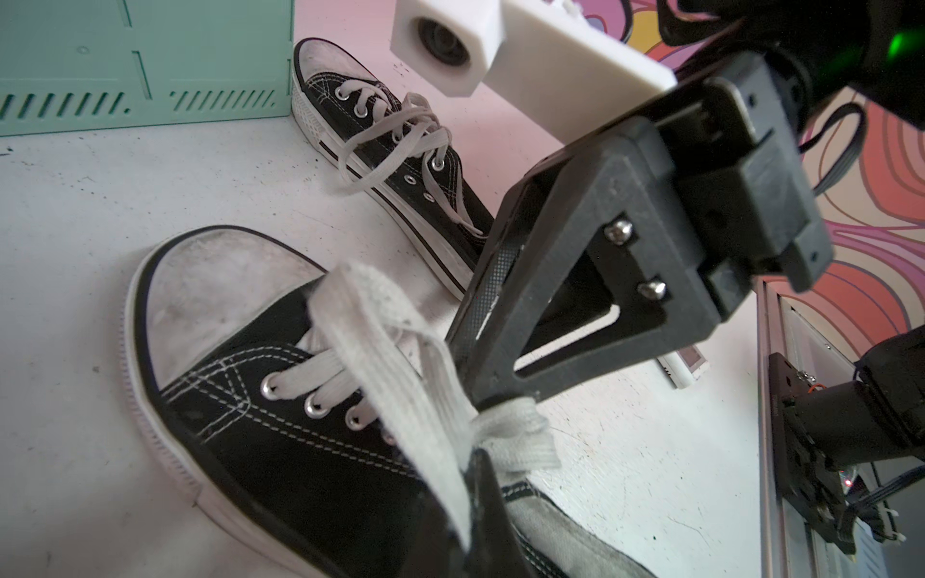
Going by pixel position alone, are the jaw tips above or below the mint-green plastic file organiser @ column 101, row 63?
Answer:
Below.
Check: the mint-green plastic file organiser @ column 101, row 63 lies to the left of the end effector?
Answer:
yes
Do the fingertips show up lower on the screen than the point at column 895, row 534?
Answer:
No.
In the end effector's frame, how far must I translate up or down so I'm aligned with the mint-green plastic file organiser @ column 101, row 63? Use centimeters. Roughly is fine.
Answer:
Up 11 cm.
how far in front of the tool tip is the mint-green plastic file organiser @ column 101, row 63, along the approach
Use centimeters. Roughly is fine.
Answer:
Approximately 13 cm.
